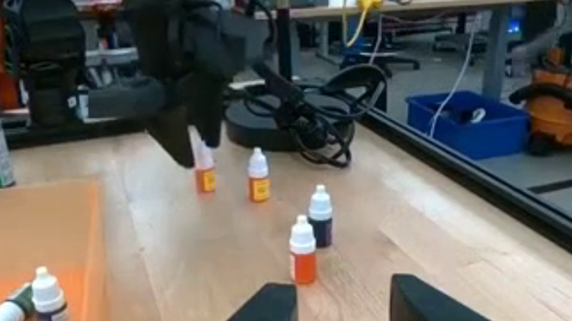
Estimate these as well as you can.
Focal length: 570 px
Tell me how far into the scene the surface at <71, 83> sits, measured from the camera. approx. 684 mm
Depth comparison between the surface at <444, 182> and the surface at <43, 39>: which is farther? the surface at <43, 39>
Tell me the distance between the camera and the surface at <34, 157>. approx. 651 mm
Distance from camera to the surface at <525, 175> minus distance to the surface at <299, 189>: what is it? approx. 1953 mm
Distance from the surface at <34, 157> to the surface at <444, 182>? approx. 452 mm
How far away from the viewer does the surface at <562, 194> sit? approx. 2310 mm
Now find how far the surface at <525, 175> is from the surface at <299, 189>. approx. 2213 mm
